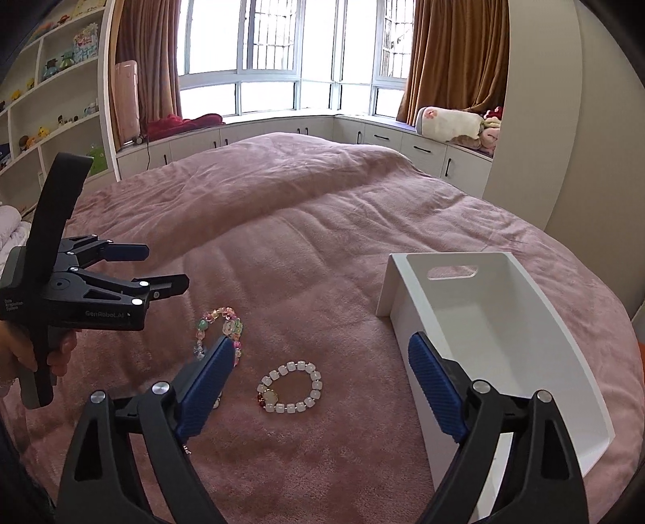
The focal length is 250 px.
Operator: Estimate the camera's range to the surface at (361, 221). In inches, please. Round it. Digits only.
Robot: 18
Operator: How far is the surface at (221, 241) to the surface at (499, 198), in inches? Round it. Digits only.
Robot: 48
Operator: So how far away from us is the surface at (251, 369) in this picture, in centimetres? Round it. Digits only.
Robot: 24
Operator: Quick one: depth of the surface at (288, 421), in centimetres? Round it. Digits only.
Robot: 21
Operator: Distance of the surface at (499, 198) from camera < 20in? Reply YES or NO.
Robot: NO
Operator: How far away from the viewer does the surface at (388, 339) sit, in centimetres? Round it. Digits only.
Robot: 28
